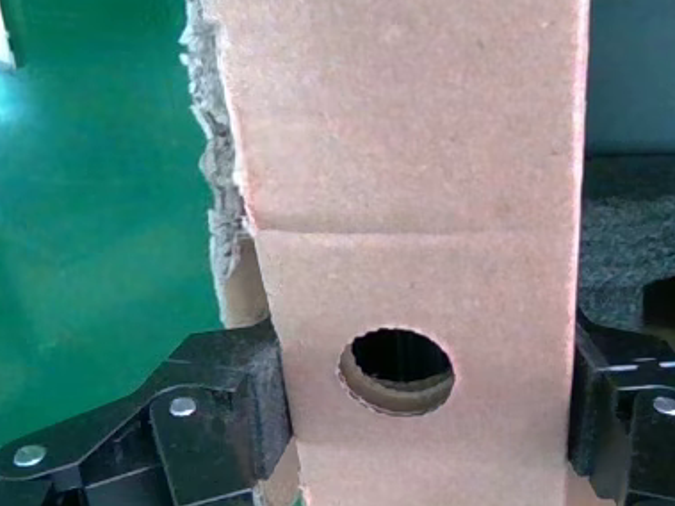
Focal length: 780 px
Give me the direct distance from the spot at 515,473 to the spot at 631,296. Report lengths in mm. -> 276 millimetres
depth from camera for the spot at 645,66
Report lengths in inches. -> 16.8 inches
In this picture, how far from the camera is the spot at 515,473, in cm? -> 14.7 centimetres
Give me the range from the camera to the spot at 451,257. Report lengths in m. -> 0.130 metres
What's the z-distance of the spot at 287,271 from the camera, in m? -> 0.138 metres
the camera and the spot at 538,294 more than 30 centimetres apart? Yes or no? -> no
